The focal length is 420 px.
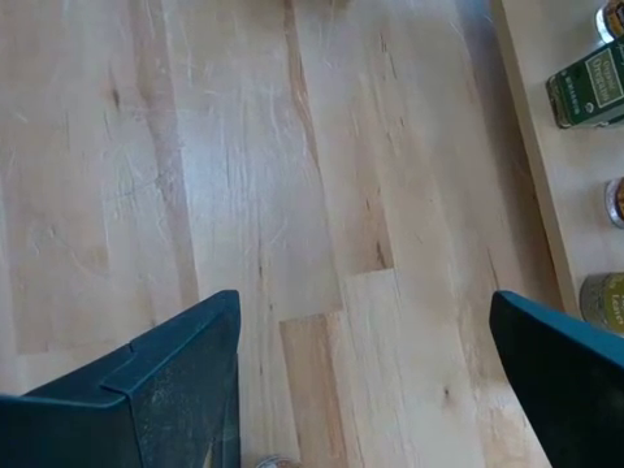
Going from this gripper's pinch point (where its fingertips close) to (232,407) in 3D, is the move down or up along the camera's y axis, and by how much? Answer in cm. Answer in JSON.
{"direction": "down", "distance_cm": 7.7}

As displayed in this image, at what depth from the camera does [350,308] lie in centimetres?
27.1

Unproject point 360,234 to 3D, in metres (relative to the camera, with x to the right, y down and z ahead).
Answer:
(0.033, 0.000, 0.283)

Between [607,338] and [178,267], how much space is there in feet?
0.681

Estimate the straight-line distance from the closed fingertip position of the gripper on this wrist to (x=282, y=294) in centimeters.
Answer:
15.2

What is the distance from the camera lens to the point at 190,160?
25.0cm

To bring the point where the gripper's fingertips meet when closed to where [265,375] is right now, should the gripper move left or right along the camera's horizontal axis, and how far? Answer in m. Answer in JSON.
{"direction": "left", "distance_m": 0.041}

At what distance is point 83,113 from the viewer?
0.233 meters

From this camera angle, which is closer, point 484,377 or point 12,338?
point 12,338

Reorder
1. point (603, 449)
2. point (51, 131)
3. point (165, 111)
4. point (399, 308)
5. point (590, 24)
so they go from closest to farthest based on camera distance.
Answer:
point (603, 449)
point (51, 131)
point (165, 111)
point (399, 308)
point (590, 24)

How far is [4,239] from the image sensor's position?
0.690 feet

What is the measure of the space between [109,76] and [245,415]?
0.206m

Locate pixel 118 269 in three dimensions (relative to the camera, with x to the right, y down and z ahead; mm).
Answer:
(-102, 19, 226)

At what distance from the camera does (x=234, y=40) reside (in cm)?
27.4

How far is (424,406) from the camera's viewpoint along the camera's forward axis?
0.913ft

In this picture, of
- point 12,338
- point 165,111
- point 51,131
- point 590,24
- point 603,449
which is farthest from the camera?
point 590,24

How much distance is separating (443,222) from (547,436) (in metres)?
0.239

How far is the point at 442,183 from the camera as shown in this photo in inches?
12.44

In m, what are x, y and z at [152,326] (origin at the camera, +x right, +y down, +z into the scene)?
(-0.085, 0.050, 0.228)

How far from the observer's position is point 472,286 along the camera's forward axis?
1.017ft

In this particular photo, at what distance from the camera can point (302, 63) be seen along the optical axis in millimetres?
289

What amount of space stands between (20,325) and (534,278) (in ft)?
1.137

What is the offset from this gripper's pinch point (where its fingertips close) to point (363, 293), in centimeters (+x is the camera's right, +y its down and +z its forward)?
(2.0, 2.0, 16.8)

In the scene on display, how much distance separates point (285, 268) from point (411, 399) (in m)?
0.122

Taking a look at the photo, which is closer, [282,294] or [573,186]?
[282,294]

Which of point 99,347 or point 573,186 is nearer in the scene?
point 99,347

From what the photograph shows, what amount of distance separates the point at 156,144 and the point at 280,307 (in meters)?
0.119
